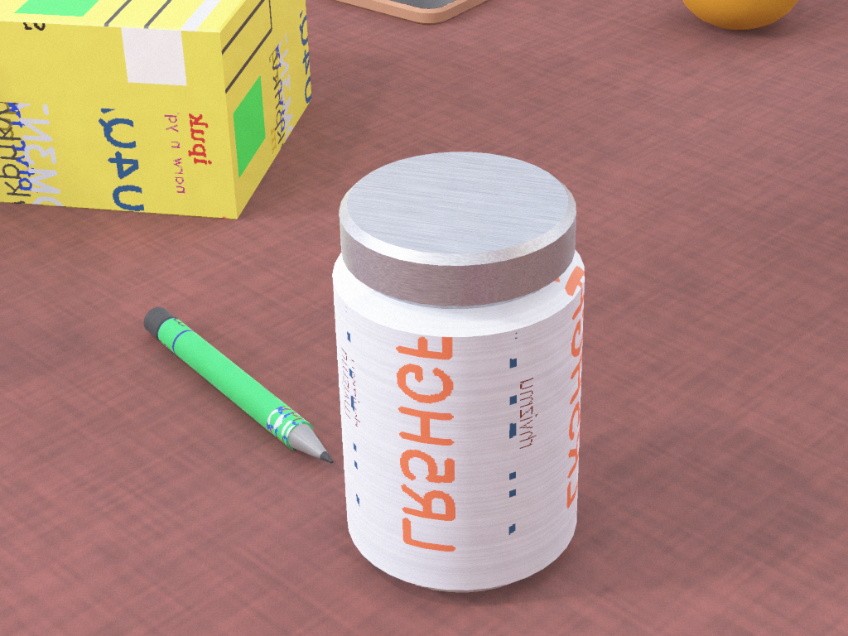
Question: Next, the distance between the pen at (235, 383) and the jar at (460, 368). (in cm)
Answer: 13.6 centimetres

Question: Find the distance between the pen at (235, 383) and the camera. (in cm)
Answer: 50.9 centimetres

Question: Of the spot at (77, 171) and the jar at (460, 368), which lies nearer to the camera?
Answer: the jar at (460, 368)

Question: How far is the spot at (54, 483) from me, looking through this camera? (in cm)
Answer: 48.2 centimetres

